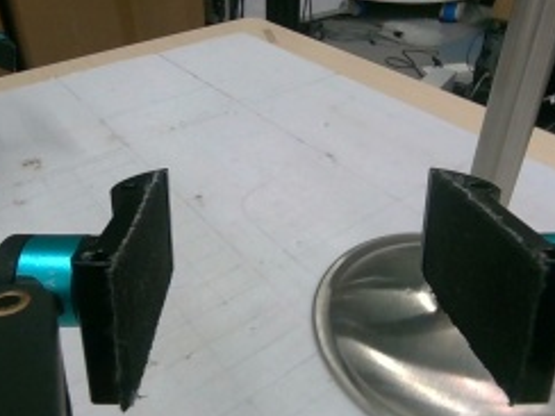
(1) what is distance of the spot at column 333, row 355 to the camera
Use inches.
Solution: 10.2
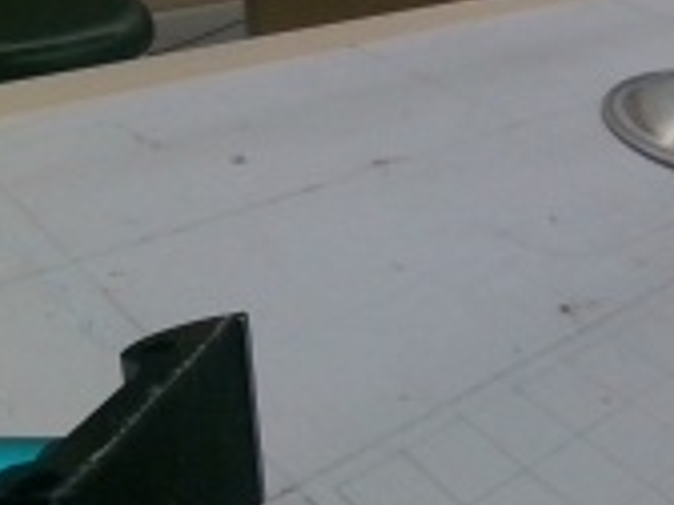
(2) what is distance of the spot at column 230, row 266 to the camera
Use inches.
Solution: 11.6
